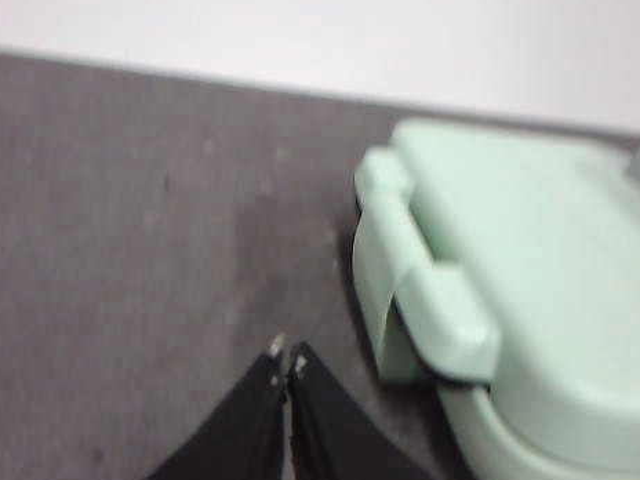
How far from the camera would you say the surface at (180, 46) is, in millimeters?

665 millimeters.

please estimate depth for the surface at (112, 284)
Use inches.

Somewhere near 13.1 inches.

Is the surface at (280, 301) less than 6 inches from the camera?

Nope.

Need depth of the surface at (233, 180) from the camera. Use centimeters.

Somewhere near 46.7 centimeters.

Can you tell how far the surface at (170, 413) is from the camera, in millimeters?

About 268 millimeters.

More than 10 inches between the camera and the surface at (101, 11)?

Yep.

